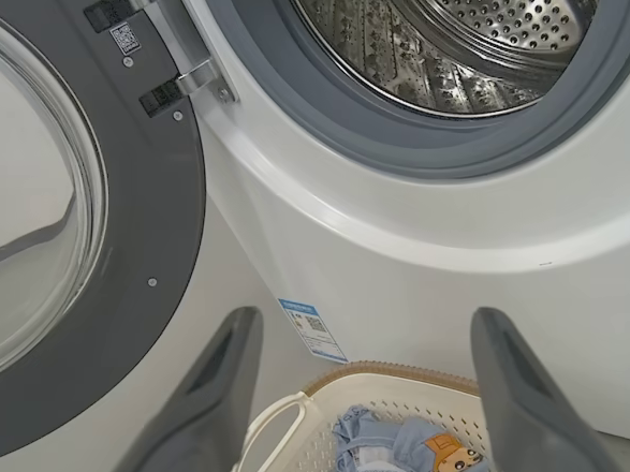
Question: In this picture, how far from the camera is the surface at (423,446)? No need to be exact.
Answer: Roughly 43cm.

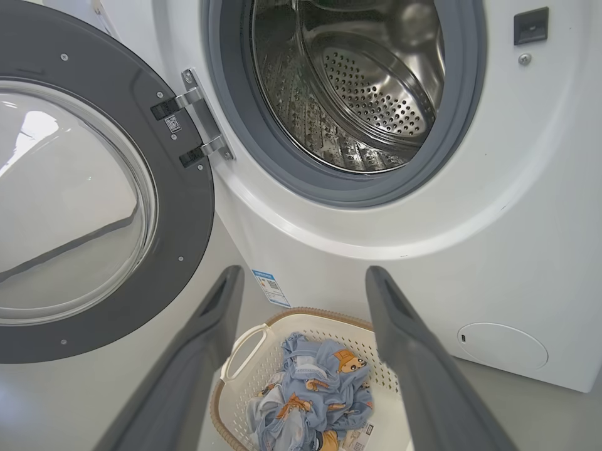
Question: In this picture, how far from the camera is the surface at (513,238)? No need to be exact.
Answer: Roughly 29cm.

